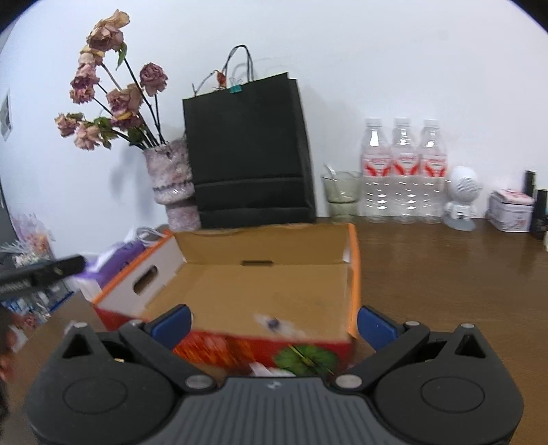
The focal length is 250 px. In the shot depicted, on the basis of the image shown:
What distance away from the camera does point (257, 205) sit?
527 millimetres

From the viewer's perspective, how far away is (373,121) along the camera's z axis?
0.447 m

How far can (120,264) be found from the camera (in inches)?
15.88

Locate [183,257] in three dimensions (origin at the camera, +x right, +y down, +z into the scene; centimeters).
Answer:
(-18.4, 2.2, 48.8)

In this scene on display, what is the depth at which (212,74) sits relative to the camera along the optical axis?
1.553 ft

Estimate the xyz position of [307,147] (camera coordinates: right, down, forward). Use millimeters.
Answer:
(68, -212, 517)

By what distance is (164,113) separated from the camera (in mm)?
599

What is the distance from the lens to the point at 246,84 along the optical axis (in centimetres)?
42.7

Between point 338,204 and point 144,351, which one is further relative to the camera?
point 338,204

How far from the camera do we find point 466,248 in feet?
1.262

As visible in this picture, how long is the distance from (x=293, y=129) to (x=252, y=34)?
0.296 metres

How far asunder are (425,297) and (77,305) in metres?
0.633

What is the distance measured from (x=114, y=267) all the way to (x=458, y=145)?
750 millimetres

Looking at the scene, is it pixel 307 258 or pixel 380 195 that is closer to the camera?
pixel 307 258

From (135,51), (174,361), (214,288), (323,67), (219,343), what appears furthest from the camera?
(135,51)

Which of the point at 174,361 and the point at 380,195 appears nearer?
the point at 174,361

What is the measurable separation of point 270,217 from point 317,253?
0.161 meters

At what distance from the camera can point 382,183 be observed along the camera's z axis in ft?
1.596

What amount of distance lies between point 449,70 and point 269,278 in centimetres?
58.4

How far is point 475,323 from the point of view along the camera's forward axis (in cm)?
23.9

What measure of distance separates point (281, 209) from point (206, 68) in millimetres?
414

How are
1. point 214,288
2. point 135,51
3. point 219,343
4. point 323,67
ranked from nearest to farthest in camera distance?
1. point 219,343
2. point 214,288
3. point 323,67
4. point 135,51

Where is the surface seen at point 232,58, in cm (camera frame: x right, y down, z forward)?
(-10.2, -44.9, 48.2)
